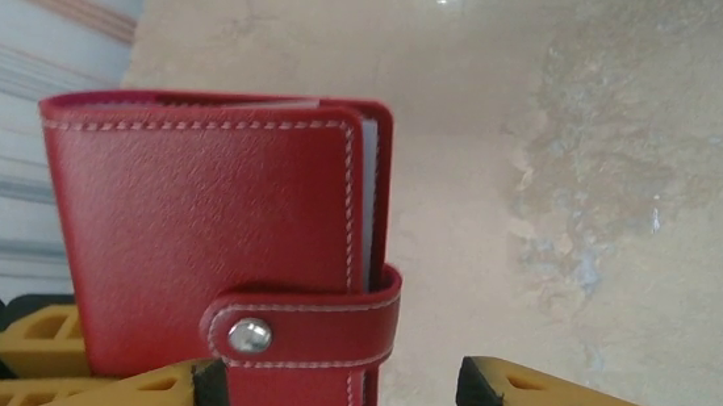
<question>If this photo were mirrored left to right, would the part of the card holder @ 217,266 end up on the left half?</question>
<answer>no</answer>
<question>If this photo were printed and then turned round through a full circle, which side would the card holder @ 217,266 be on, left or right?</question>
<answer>left</answer>
